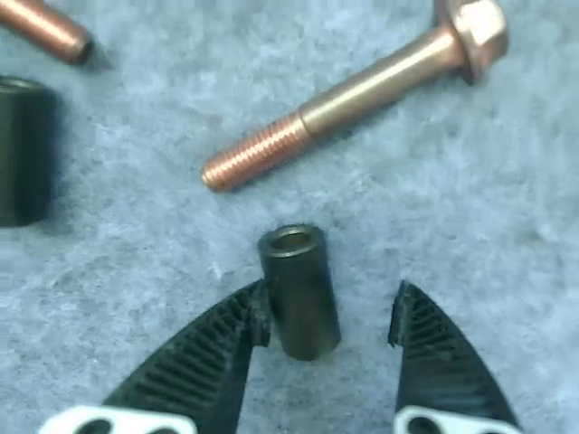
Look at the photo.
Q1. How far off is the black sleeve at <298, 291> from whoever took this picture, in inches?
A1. 4.1 in.

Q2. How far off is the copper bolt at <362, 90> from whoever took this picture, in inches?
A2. 3.6 in.

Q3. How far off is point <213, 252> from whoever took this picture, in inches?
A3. 4.6 in.

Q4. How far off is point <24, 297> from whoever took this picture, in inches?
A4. 4.9 in.

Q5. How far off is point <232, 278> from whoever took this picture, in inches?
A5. 4.8 in.

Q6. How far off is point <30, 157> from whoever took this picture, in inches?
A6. 3.9 in.

